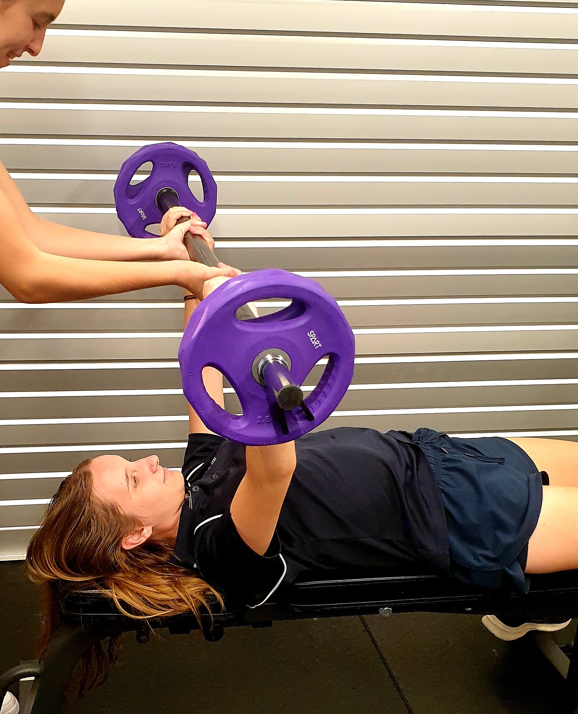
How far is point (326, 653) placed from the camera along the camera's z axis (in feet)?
7.88

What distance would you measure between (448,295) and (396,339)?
0.20 meters

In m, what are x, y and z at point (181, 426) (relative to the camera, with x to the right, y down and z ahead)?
(-0.33, 0.21, 2.67)

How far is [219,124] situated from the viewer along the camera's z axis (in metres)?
2.34

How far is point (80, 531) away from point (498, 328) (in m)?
1.52

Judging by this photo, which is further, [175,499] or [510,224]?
[510,224]

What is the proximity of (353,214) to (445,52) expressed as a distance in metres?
0.49

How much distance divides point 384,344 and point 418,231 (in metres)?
0.36

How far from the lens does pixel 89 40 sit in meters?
2.18

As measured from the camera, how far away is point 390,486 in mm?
1891

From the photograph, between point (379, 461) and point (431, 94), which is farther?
point (431, 94)

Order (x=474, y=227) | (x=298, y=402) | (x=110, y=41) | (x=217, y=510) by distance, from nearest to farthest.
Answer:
(x=298, y=402)
(x=217, y=510)
(x=110, y=41)
(x=474, y=227)

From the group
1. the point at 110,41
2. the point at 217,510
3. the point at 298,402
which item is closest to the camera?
the point at 298,402

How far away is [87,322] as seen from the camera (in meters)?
2.48

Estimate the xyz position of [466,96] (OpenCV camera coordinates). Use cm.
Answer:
(48, -72, 247)

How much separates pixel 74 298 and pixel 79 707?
1.14 metres

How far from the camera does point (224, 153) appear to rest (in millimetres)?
2375

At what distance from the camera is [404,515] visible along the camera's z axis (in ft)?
6.12

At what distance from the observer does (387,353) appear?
2.72 metres

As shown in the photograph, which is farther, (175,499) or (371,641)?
(371,641)

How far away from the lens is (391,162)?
8.20 feet

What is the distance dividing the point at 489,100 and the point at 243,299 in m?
1.51

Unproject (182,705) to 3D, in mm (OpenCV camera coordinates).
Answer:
(-270, 879, 2186)
